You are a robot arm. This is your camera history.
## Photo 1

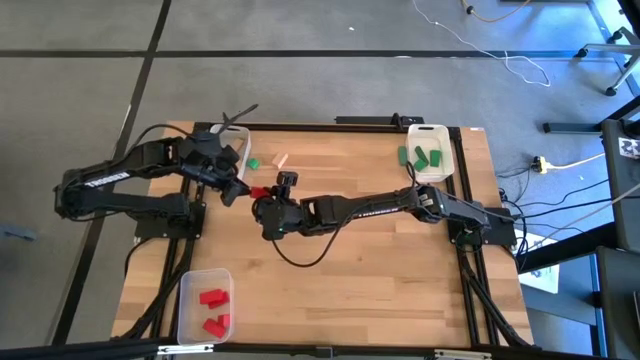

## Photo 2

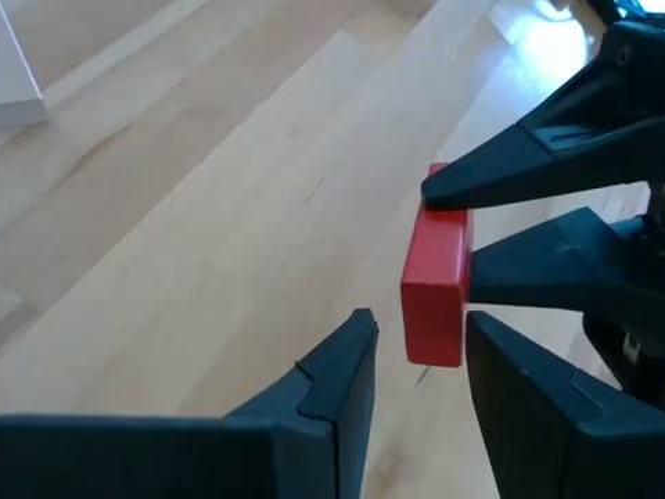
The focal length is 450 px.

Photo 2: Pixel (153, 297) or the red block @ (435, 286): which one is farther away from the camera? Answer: pixel (153, 297)
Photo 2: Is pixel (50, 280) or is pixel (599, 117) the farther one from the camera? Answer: pixel (50, 280)
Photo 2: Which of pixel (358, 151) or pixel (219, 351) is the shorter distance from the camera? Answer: pixel (219, 351)
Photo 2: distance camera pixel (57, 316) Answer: around 27.5 centimetres
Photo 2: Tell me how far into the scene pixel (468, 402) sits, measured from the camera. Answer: around 38.7 centimetres
